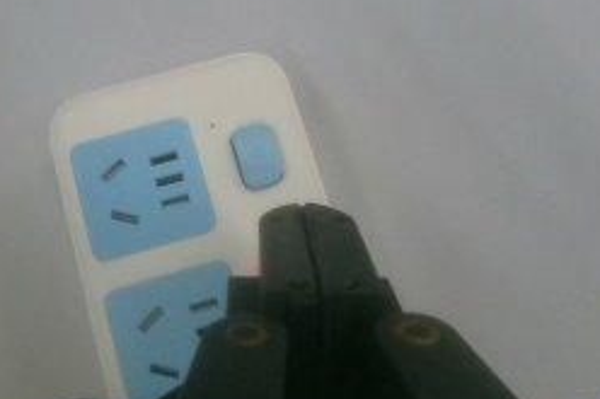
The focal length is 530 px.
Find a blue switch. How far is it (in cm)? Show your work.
Pixel: (255, 141)
Edges: (250, 127), (266, 188)
Span in the image = sqrt((266 - 250)^2 + (188 - 127)^2) = 63 px
Physical span ≈ 1.8 cm
Distance from the camera = focal length * physical span / span in the image = 530 * 1.8 / 63 = 15.1 cm
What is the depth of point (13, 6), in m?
0.187
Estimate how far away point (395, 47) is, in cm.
18.9
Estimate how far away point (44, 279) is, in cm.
17.0
